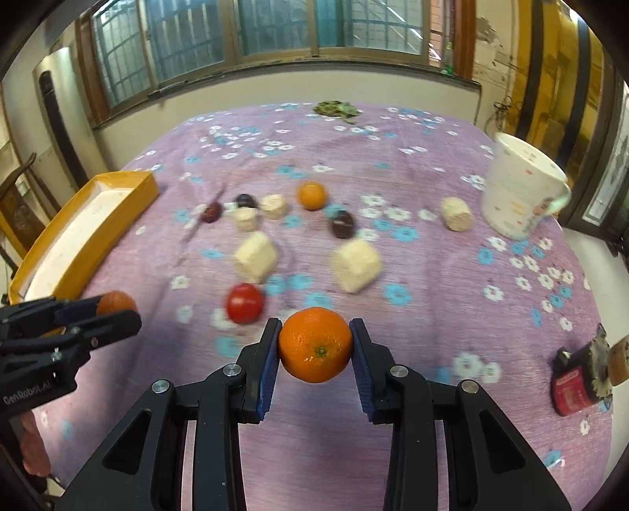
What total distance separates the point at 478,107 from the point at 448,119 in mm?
827

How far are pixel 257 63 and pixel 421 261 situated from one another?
1389 millimetres

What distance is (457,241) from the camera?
219 mm

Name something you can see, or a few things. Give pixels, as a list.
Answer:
- white patterned mug [518, 193]

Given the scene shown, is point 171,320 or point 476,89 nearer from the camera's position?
point 171,320

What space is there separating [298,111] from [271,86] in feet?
2.560

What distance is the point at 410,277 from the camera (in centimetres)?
19.6

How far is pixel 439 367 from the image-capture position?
0.471 ft

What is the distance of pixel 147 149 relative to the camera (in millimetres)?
486

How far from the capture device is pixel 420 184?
0.935 ft

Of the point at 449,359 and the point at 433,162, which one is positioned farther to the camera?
the point at 433,162

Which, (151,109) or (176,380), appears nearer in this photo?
(176,380)

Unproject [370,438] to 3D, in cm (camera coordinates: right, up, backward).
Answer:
(3.6, -10.9, -11.7)

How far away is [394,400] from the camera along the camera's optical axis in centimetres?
6.7

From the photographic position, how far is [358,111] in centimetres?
50.3

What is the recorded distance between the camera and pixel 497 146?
0.181 m

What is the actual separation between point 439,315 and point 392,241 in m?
0.085

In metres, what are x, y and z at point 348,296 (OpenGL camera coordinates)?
(0.029, -0.027, -0.189)
